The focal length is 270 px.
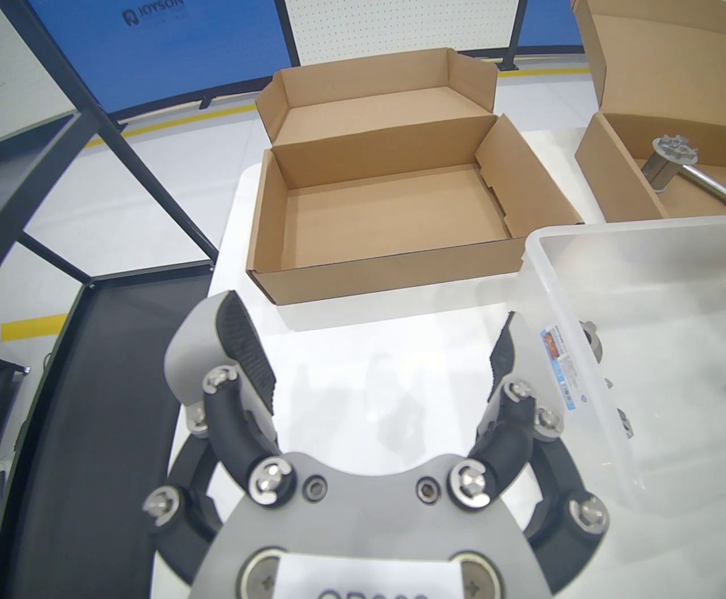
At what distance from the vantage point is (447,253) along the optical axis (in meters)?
0.261

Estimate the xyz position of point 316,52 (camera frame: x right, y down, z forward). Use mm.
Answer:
(-153, -974, 1012)

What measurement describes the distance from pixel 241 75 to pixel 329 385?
7.031ft

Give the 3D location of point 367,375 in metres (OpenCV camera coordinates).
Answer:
(0.011, 0.072, 0.266)

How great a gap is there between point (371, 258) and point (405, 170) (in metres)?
0.219

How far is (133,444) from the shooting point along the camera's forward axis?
0.414 m

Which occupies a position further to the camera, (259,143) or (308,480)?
(259,143)

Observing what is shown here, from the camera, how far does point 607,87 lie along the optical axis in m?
0.322

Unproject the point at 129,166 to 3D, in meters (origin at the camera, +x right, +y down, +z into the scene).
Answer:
(-0.341, -0.204, 0.388)

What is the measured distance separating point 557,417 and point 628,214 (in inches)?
12.96

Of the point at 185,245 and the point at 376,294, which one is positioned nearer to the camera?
the point at 376,294

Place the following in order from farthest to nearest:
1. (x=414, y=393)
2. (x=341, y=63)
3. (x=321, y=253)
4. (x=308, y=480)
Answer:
(x=341, y=63)
(x=321, y=253)
(x=414, y=393)
(x=308, y=480)

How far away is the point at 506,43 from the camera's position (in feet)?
3.351

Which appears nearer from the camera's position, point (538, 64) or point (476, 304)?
point (476, 304)

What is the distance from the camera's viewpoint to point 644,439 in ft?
0.679

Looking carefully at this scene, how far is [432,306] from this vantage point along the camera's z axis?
295 millimetres

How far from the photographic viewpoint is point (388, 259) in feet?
0.851

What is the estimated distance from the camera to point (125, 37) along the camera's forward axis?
54.93 inches

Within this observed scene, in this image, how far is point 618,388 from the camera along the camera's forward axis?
0.754 feet

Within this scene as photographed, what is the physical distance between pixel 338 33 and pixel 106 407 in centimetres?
135.9

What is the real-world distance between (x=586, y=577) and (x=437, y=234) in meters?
0.336

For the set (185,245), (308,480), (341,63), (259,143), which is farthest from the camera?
(259,143)

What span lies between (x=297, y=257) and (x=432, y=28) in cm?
124.2
